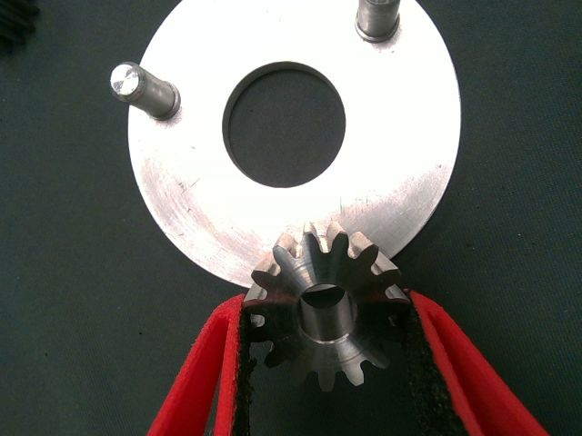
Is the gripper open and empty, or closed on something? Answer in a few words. Closed on a gear
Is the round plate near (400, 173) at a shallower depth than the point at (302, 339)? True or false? false
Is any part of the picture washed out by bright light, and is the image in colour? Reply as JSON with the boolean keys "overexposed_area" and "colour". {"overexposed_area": true, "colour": true}
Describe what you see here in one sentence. A gripper with red and black fingers holds a small metal gear in front of a round metal plate that has a hole in the middle and upright pins, on a dark surface.
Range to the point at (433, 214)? 5.4 inches
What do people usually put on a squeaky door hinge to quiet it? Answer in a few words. A little oil
